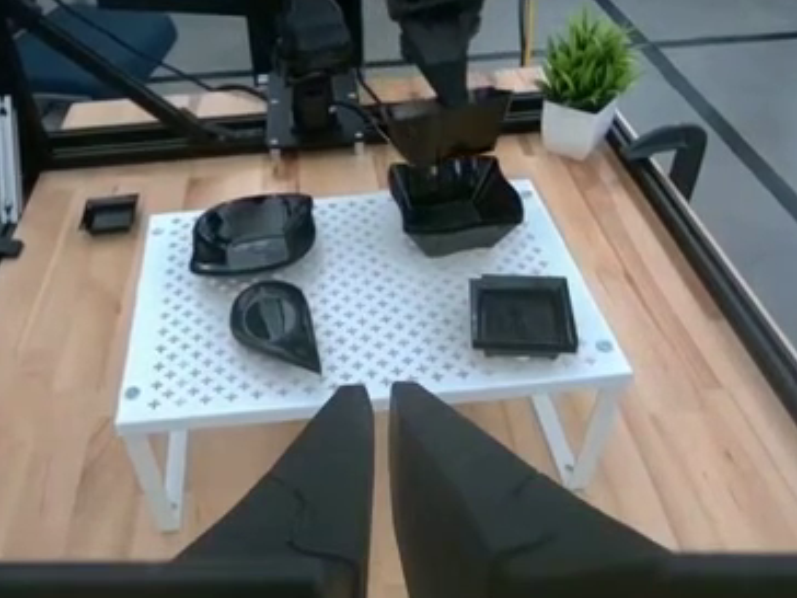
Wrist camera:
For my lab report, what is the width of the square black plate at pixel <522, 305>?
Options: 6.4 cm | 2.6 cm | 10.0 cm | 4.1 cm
6.4 cm
